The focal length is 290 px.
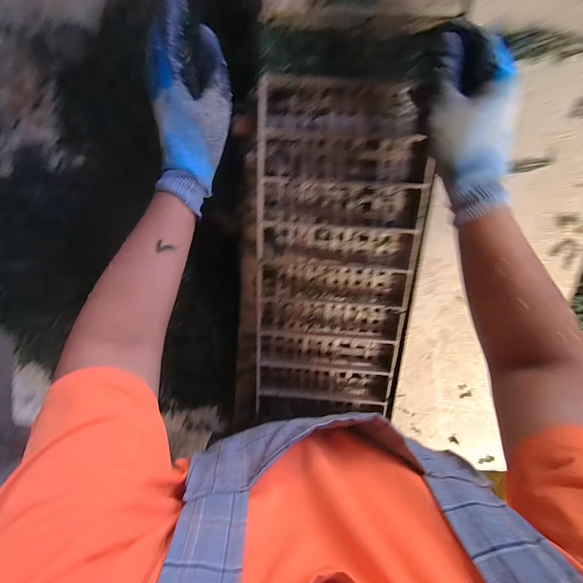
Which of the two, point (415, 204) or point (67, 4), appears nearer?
point (415, 204)

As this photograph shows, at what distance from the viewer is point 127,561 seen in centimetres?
15.0

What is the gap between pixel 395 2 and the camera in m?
0.322

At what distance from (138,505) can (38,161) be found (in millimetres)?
669

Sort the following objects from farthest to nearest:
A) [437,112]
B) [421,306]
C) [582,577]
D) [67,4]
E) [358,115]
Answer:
1. [67,4]
2. [421,306]
3. [358,115]
4. [437,112]
5. [582,577]

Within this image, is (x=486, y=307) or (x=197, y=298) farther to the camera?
(x=197, y=298)

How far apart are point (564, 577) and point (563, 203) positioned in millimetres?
435

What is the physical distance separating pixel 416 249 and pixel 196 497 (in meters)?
0.388

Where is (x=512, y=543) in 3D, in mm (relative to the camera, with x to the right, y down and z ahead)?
(126, 144, 166)

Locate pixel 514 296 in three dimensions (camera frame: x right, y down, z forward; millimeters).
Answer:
(210, 5, 272)

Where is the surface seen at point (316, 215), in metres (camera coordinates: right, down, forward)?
(0.038, -0.115, 0.439)

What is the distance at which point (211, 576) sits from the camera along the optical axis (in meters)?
0.152

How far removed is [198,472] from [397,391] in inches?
14.36

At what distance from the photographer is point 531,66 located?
1.135 ft

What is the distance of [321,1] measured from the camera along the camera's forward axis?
1.081 ft

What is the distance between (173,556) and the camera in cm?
15.6

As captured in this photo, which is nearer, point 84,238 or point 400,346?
point 400,346

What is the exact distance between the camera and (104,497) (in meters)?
0.168

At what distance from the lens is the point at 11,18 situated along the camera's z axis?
515mm

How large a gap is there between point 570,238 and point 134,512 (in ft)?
1.911

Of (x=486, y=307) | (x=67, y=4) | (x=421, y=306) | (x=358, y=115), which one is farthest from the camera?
(x=67, y=4)

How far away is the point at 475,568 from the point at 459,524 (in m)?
0.023

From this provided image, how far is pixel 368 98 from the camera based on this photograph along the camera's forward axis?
382 mm
